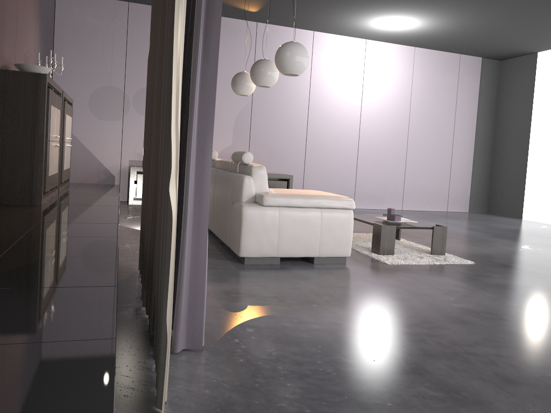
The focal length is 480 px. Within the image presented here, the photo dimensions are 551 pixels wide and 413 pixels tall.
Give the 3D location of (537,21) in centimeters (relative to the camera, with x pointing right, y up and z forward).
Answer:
(374, 230, 680)

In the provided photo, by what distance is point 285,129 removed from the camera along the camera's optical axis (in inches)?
316

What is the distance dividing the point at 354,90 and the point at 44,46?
16.1 ft

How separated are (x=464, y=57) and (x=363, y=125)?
249 cm

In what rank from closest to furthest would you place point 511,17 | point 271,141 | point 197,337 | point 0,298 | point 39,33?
point 0,298, point 197,337, point 39,33, point 511,17, point 271,141

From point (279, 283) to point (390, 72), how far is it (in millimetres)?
6385

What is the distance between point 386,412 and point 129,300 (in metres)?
1.52

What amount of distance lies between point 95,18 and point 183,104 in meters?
5.65

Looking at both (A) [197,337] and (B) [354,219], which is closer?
(A) [197,337]

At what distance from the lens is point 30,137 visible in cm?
385

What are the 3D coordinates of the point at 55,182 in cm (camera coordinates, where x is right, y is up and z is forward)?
(-212, 1, 460)

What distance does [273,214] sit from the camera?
360 cm

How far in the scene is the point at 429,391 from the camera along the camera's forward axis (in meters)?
1.75

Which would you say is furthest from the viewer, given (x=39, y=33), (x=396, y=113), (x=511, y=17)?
(x=396, y=113)

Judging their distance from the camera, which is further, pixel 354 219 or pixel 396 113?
pixel 396 113

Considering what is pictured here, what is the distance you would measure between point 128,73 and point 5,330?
642cm

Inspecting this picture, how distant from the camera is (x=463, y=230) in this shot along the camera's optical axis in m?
6.44

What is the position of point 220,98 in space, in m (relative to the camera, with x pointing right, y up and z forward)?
(-0.88, 1.36, 7.66)

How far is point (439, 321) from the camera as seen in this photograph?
2557 millimetres

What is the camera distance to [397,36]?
808cm

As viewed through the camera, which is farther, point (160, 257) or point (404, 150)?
point (404, 150)

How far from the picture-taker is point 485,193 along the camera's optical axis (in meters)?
9.43

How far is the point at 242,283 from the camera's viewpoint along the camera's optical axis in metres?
3.07
